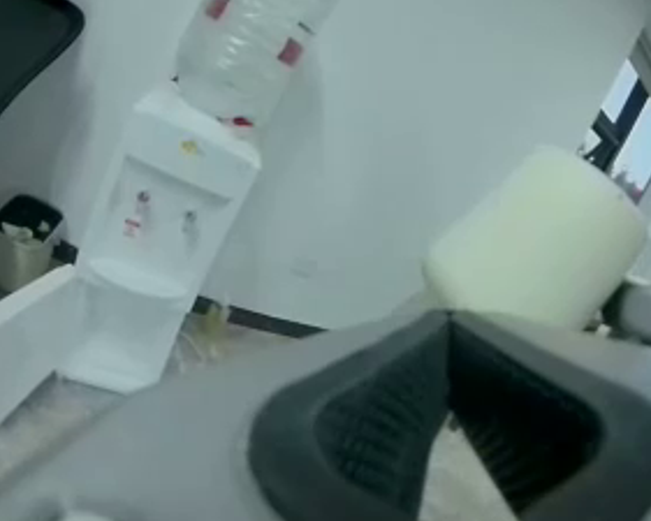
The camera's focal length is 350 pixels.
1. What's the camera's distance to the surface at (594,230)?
12.4 cm.
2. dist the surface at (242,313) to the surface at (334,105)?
90.6 cm.
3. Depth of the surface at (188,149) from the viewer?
70.4 cm.
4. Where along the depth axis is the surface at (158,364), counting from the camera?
106.2 cm.
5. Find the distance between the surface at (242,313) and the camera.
151.6 cm.
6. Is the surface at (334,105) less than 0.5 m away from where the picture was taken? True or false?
False.
